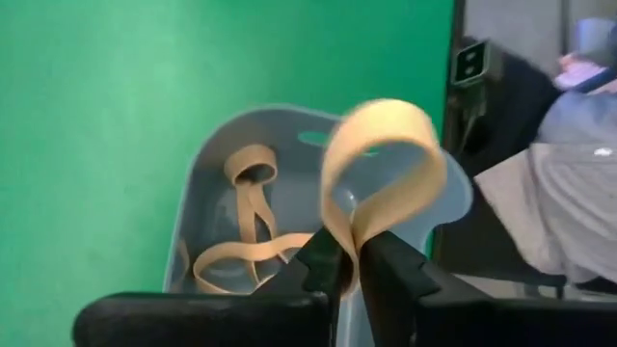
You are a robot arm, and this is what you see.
### Forward gap along the approach axis between gripper tips and the grey basket at (x=292, y=188), in centimeters? Digits only.
16.5

### How far should you strafe to line up with the grey basket at (x=292, y=188), in centimeters? Digits only. Use signs: + is left.
2.7

